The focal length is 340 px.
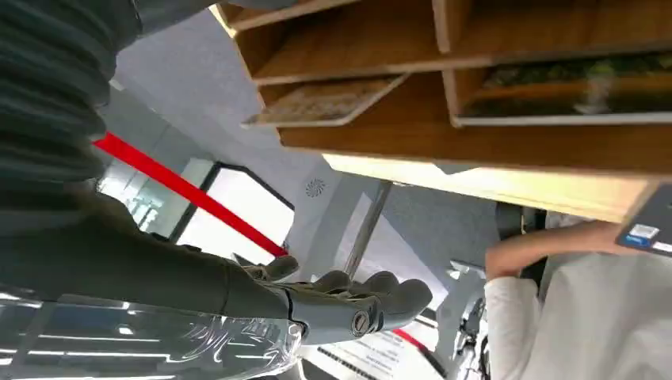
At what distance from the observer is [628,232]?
35.7 cm

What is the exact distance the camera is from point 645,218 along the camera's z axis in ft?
1.07

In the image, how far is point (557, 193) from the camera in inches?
14.37

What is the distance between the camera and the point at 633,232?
1.154 feet

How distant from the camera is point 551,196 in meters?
0.38

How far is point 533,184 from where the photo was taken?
1.223ft
